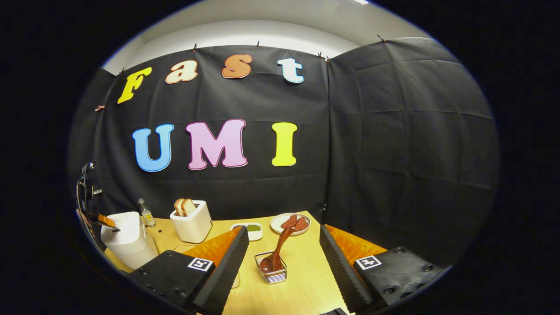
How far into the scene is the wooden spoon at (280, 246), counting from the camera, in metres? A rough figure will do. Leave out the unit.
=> 0.34
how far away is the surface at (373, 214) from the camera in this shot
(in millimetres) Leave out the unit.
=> 670
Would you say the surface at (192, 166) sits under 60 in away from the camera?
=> yes
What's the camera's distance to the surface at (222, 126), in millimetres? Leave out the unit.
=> 792
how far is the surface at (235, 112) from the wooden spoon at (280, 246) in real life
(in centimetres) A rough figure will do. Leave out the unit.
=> 81
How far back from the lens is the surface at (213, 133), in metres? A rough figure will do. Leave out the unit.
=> 0.77
